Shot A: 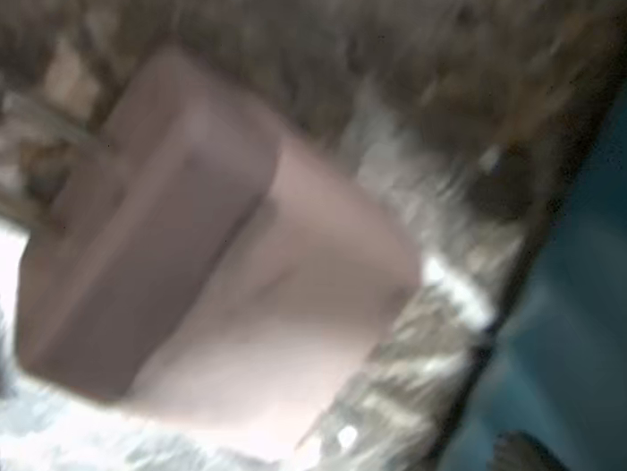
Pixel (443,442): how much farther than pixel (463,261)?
approx. 1.1 inches
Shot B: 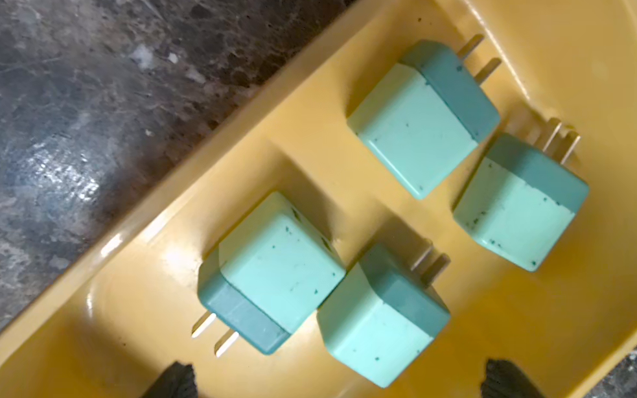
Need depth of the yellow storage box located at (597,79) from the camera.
approx. 6.1 inches
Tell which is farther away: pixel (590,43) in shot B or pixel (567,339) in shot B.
pixel (567,339) in shot B
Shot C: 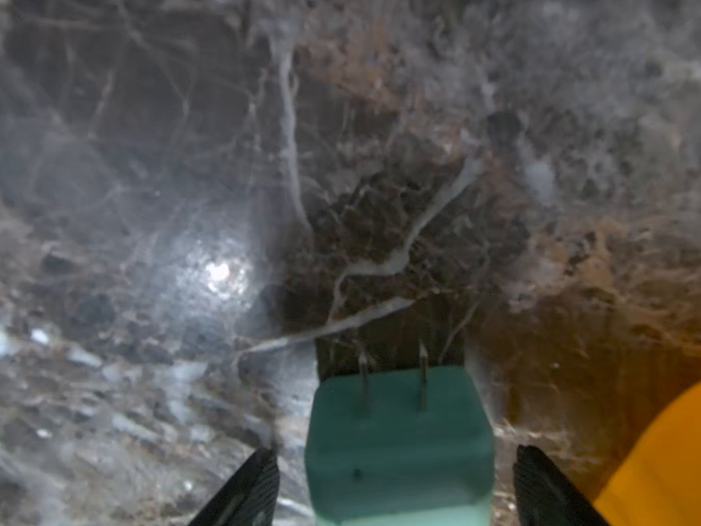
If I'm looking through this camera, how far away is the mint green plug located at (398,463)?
approx. 2.7 inches
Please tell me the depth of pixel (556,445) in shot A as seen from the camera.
approx. 4.7 inches
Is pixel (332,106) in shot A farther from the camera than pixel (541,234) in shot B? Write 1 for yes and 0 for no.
0
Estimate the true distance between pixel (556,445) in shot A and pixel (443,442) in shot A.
approx. 1.5 inches
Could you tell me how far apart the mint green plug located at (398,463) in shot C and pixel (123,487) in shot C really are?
approx. 3.5 inches
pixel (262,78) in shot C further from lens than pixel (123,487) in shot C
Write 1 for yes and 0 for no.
0
